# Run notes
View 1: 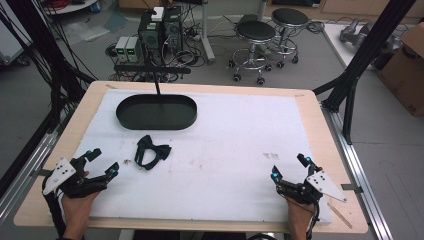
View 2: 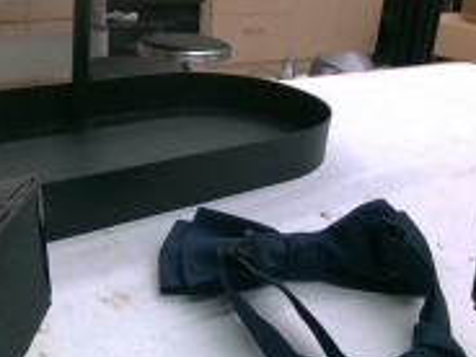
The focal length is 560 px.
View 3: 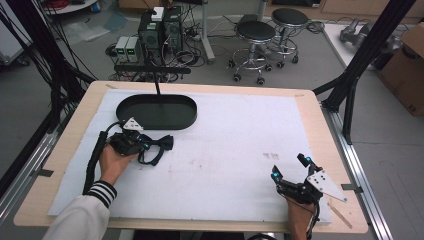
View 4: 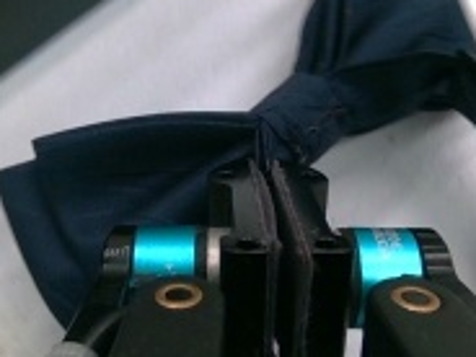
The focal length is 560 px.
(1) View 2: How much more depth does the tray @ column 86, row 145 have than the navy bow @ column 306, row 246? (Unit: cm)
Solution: 13.3
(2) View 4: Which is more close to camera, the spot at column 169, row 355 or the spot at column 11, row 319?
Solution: spot at column 169, row 355
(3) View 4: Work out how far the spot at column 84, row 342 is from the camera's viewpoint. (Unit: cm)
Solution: 6.8
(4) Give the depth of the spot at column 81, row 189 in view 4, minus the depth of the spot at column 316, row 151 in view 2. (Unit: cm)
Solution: -24.2
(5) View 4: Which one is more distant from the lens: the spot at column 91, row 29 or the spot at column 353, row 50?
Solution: spot at column 91, row 29
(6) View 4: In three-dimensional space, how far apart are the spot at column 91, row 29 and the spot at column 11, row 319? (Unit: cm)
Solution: 7.8
